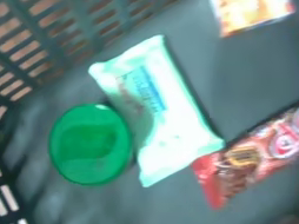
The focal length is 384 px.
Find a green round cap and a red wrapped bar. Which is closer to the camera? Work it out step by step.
Green round cap: pixel (91, 144), depth ≈ 30.5 cm
Red wrapped bar: pixel (283, 143), depth ≈ 36.6 cm
Compare the depths: 30.5 < 36.6
Answer: green round cap
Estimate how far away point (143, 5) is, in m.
0.36
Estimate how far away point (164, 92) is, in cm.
37.6
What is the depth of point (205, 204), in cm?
36.5
